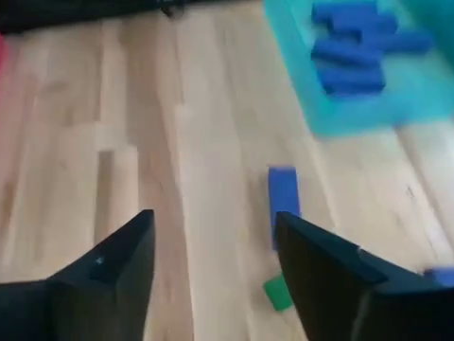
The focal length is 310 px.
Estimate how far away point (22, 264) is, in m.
0.284
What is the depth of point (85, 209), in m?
0.305
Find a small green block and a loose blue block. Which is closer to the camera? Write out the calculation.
Small green block: pixel (275, 291), depth ≈ 24.2 cm
Loose blue block: pixel (283, 205), depth ≈ 27.2 cm
Depths: 24.2 < 27.2
Closer: small green block
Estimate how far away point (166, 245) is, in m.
0.280
